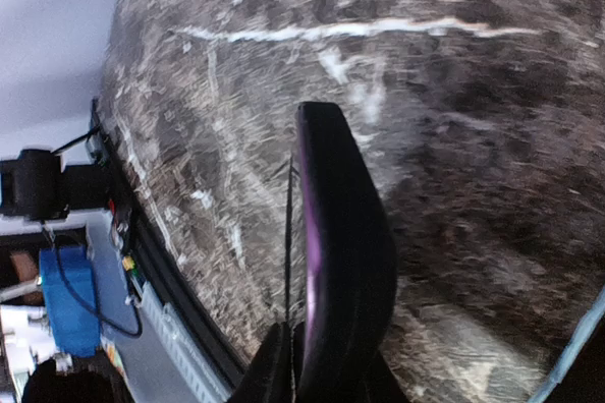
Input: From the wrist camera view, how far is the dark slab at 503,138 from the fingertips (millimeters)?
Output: Close to 85 millimeters.
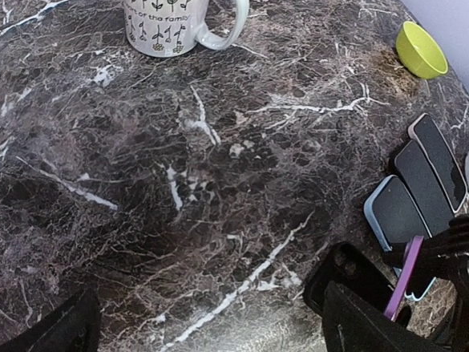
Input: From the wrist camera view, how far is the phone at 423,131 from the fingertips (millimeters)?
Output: Close to 396 millimeters.
